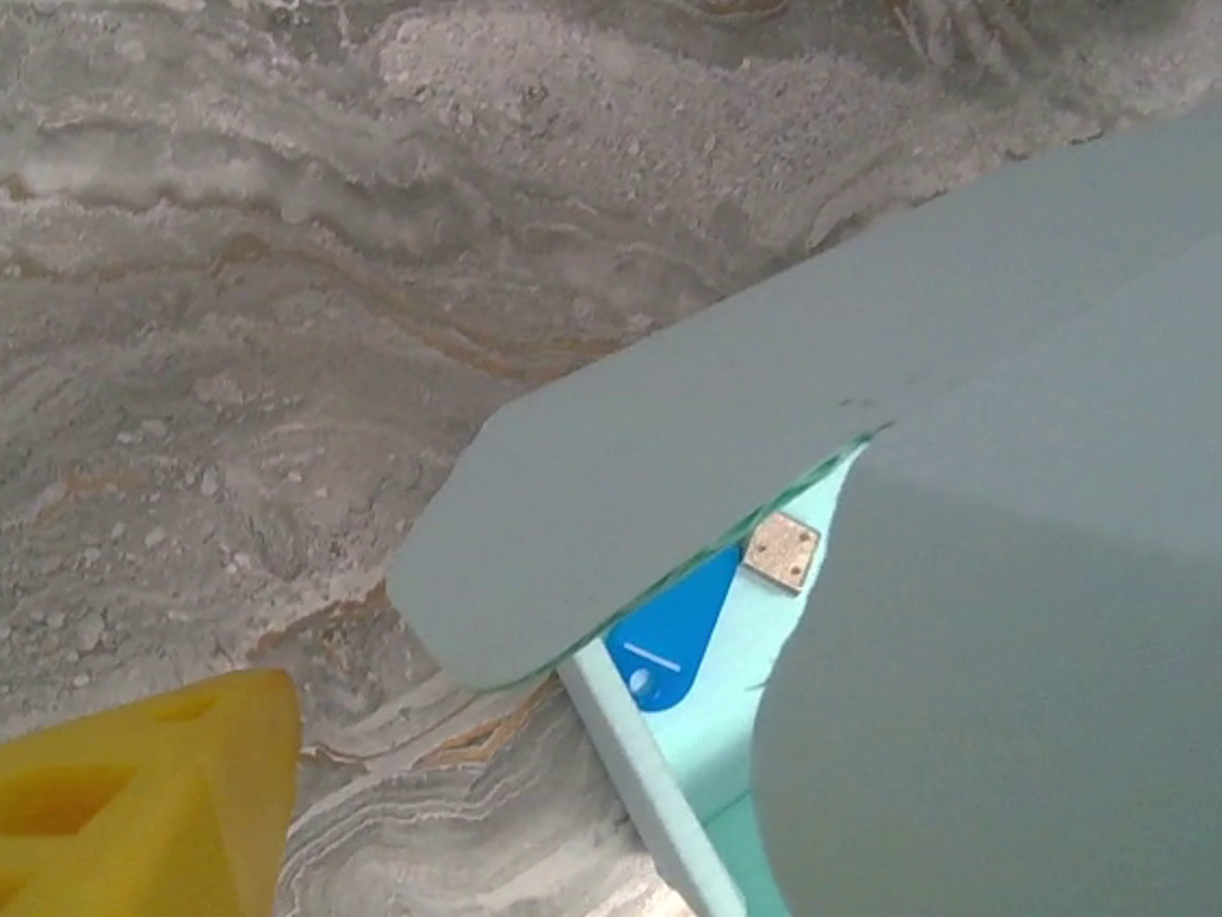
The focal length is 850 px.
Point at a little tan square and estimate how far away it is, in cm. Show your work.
Location: (783, 551)
Edge pixels: (767, 580), (794, 521)
Apparent size = √((794 - 767)² + (580 - 521)²) = 65 px
Real size ≈ 1.7 cm
Depth = focal length · real size / apparent size = 850 · 1.7 / 65 = 22.2 cm
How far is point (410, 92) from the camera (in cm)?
21.8
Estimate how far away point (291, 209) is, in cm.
20.4
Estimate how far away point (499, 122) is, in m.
0.22
